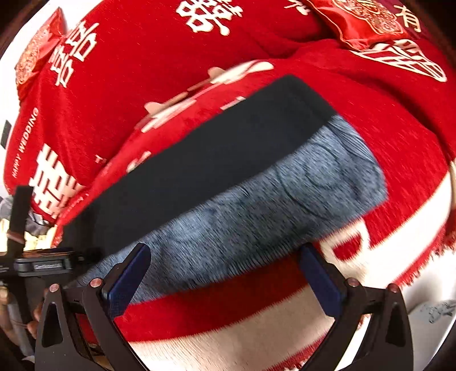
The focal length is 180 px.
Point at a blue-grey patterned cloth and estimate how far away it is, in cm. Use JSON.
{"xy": [328, 183], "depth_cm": 9.9}
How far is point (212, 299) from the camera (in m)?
0.11
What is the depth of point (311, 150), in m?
0.11
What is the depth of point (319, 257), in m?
0.08
